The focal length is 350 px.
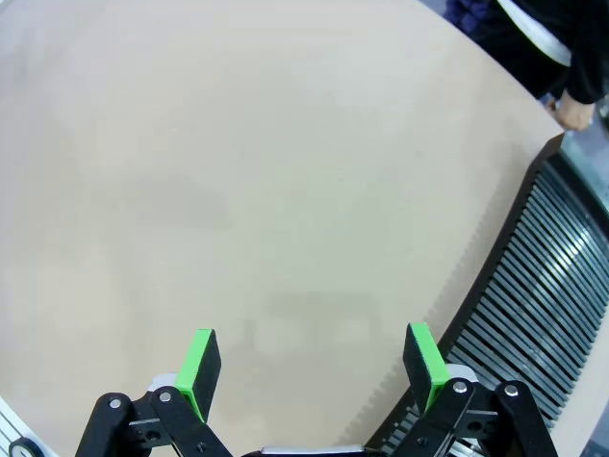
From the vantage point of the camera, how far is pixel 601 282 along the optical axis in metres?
0.287

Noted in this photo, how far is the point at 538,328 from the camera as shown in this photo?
0.262 metres

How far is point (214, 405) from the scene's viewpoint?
0.774 feet

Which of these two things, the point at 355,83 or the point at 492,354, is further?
the point at 355,83

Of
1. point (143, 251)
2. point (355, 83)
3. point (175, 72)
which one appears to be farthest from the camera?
point (355, 83)

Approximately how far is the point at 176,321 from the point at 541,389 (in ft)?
1.105

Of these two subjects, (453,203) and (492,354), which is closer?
(492,354)

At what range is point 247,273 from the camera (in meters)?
0.256

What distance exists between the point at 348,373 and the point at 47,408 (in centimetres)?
26.1

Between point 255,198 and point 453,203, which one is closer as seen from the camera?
point 255,198

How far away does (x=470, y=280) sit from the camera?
0.926 ft

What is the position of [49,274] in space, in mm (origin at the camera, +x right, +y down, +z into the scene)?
(-208, 37, 230)

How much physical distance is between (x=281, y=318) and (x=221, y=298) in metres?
0.047

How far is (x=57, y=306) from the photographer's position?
0.745 feet

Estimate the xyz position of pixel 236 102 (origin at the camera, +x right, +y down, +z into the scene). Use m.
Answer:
(-0.057, -0.106, 0.276)

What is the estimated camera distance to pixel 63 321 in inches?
8.90

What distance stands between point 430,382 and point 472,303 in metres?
0.194

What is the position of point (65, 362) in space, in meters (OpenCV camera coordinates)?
(-0.194, 0.107, 0.221)

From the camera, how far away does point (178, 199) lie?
256 millimetres

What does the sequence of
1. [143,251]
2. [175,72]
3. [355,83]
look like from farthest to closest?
1. [355,83]
2. [175,72]
3. [143,251]

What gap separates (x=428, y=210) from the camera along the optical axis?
0.286 m

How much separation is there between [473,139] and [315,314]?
8.85 inches

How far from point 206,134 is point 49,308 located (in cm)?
19.5
